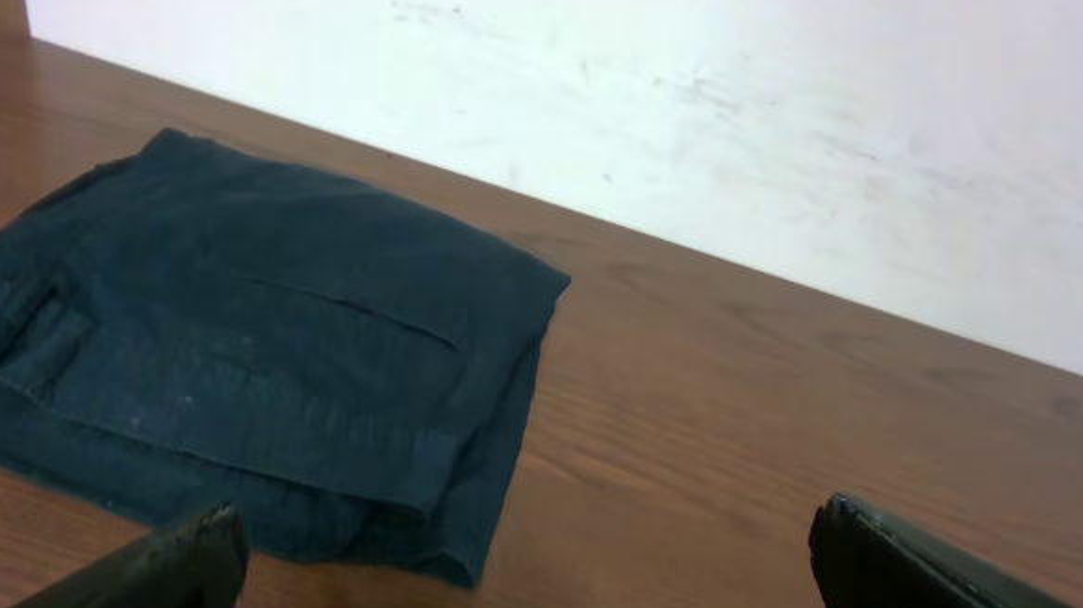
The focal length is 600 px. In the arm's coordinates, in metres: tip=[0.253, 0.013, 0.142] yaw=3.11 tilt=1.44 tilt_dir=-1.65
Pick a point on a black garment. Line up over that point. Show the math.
Black garment: at (240, 334)
Going straight down, the gripper lands: below the image
Offset right in the image ≈ -0.101 m
Offset up in the image ≈ 0.160 m
Image right, in the arm's axes = (cos(yaw), sin(yaw)) = (cos(3.11), sin(3.11)) = (-1.000, 0.032)
Image up, in the arm's axes = (-sin(yaw), cos(yaw)) = (-0.032, -1.000)
Move = offset right * image right + offset up * image up = -0.101 * (-1.000, 0.032) + 0.160 * (-0.032, -1.000) = (0.096, -0.163) m
New position = tip + move = (0.253, 0.013) + (0.096, -0.163) = (0.349, -0.150) m
Length of the move = sqrt(0.096^2 + (-0.163)^2) = 0.189 m
Lined up before moving (within 0.02 m)? 0.189 >= 0.02, so no
